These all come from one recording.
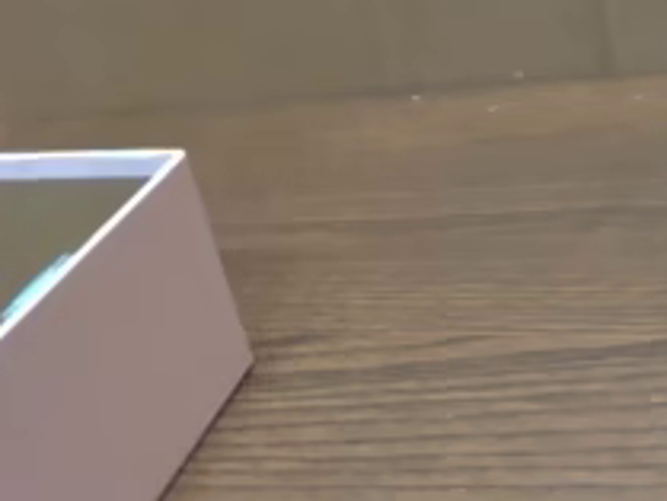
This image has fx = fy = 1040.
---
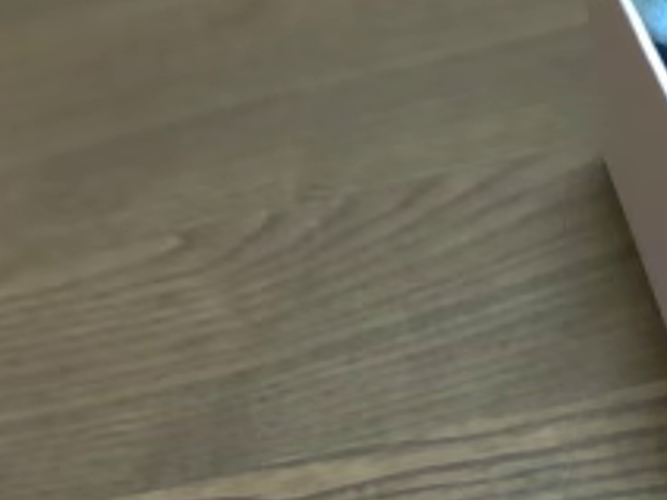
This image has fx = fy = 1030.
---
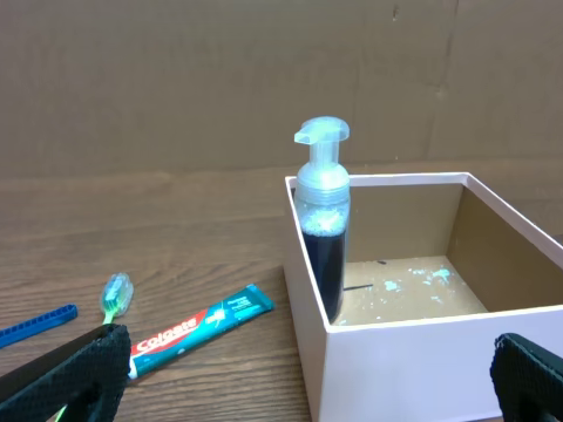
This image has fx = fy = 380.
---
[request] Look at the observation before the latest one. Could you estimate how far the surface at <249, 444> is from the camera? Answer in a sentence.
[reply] The camera is separated from the surface at <249, 444> by 310 mm.
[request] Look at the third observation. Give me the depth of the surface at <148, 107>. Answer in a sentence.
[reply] Relative to the camera, the surface at <148, 107> sits at a depth of 554 mm.
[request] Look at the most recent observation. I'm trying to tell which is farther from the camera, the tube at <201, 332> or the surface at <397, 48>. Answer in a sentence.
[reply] In terms of distance to the camera, between the tube at <201, 332> and the surface at <397, 48> the larger belongs to the surface at <397, 48>.
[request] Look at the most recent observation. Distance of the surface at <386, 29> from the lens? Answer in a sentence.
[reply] The surface at <386, 29> lies at roughly 545 mm from the camera.
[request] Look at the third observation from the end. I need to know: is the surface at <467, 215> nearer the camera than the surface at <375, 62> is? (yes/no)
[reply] yes
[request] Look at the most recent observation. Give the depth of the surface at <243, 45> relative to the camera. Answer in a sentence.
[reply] The depth at the surface at <243, 45> is 530 mm.
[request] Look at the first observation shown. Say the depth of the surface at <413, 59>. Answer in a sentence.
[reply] The picture puts the surface at <413, 59> at a depth of 658 mm.
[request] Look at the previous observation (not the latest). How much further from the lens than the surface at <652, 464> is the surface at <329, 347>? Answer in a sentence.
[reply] Relative to the camera, the surface at <329, 347> is deeper than the surface at <652, 464> by 62 mm.
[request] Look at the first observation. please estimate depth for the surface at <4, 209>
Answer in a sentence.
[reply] The surface at <4, 209> has a depth from the camera of 461 mm.
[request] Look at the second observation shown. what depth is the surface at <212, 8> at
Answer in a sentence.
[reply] The depth at the surface at <212, 8> is 554 mm.
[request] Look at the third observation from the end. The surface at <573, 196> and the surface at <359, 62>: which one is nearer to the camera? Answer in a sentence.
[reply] Looking at the surface at <573, 196> and the surface at <359, 62>, what sits nearer the lens is the surface at <573, 196>.
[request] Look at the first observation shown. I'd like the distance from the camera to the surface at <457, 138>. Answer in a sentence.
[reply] The surface at <457, 138> appears at a camera distance of 596 mm.
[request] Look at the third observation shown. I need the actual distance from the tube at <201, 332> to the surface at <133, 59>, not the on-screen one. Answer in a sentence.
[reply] distance from the tube at <201, 332> to the surface at <133, 59> is roughly 391 mm
